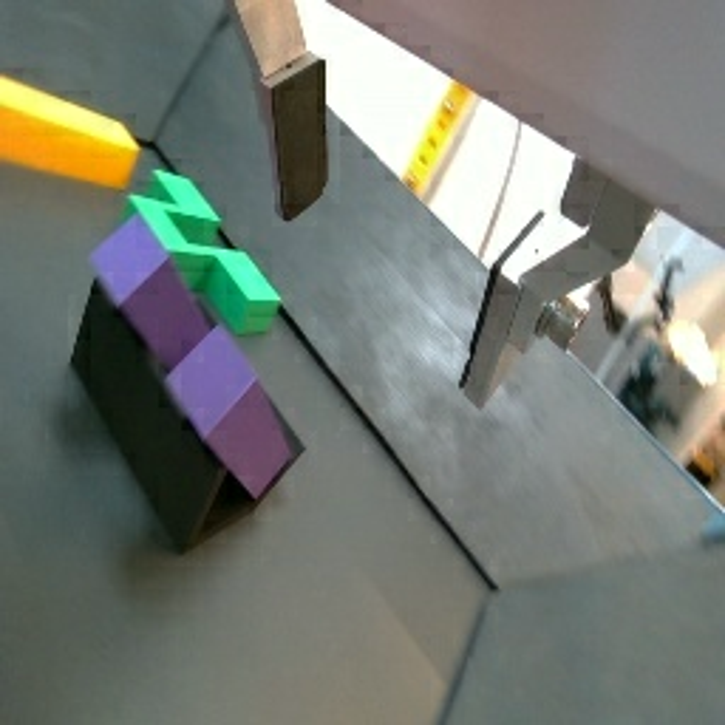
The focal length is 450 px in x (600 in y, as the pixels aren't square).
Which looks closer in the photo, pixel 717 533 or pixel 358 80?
pixel 717 533

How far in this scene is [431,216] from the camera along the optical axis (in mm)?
527

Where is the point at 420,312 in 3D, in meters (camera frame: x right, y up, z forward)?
(0.072, 0.043, 0.481)

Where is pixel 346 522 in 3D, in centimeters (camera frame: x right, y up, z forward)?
(-0.5, -8.8, 33.2)

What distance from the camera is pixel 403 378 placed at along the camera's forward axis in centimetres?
45.4

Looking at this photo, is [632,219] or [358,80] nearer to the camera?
[632,219]

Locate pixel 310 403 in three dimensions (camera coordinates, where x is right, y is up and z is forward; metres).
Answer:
(-0.040, -0.026, 0.407)

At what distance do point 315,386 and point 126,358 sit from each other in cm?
21.1

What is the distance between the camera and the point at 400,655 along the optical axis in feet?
0.924

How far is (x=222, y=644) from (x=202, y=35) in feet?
2.003

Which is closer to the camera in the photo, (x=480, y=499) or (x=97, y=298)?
(x=97, y=298)

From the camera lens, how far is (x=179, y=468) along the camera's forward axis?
0.228 meters

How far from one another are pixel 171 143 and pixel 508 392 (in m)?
0.463

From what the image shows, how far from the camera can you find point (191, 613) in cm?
21.8

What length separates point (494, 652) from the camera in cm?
30.9

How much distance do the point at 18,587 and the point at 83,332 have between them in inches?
4.60

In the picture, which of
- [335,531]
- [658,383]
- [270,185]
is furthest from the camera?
[658,383]

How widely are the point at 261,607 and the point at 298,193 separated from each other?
0.566 feet

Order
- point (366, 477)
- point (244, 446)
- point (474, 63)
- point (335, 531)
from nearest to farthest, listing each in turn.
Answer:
point (474, 63), point (244, 446), point (335, 531), point (366, 477)

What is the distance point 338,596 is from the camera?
283mm

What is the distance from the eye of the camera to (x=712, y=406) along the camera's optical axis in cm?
345.7

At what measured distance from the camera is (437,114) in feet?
1.858

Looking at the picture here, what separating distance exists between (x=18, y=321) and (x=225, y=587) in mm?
175
